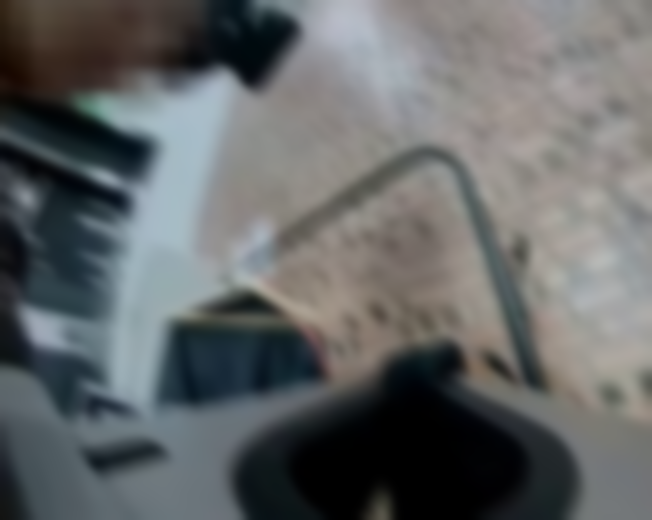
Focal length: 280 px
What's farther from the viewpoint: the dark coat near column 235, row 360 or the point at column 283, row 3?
The point at column 283, row 3
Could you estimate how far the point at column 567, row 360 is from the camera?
0.393 metres
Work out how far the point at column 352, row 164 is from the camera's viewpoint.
1.022 metres
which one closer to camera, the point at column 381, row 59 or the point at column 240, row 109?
The point at column 381, row 59
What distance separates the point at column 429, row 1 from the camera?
0.912 metres
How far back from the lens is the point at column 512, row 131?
0.544 metres
